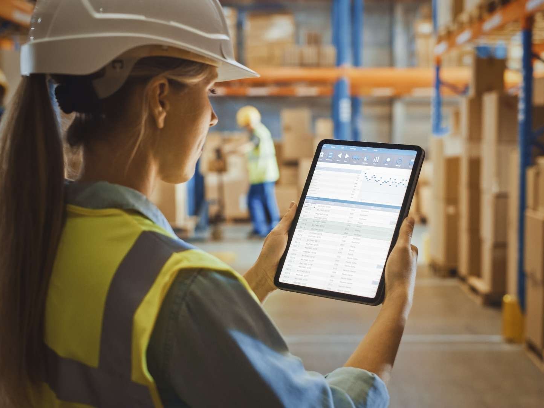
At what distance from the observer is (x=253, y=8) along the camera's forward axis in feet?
51.6

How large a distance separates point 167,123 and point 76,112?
0.14m

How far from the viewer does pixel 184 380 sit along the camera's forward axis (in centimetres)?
86

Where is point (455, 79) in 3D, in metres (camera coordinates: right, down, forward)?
(3.05, -2.06, 11.24)

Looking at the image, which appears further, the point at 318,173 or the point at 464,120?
the point at 464,120

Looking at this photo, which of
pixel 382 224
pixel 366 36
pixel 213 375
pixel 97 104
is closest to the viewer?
pixel 213 375

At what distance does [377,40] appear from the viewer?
16.1 metres

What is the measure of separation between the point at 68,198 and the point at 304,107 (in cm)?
1528

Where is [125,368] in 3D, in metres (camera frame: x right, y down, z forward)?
(-0.19, 0.21, 0.87)

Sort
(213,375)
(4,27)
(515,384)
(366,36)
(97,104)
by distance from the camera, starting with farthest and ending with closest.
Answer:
(366,36)
(4,27)
(515,384)
(97,104)
(213,375)

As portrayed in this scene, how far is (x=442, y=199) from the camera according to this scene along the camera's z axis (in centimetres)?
735

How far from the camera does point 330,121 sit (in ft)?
39.6

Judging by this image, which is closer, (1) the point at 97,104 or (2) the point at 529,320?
(1) the point at 97,104

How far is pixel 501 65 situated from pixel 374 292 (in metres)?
5.95

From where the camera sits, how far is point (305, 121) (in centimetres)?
1193

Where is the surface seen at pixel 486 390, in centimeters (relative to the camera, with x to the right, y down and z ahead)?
(133, 115, 419)

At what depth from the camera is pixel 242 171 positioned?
39.2ft

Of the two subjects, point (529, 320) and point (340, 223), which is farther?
point (529, 320)

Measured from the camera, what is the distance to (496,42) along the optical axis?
292 inches

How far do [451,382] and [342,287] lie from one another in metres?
3.34

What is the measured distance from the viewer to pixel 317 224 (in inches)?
54.5

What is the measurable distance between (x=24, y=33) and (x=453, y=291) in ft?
20.0

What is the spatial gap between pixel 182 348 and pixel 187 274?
0.30 feet
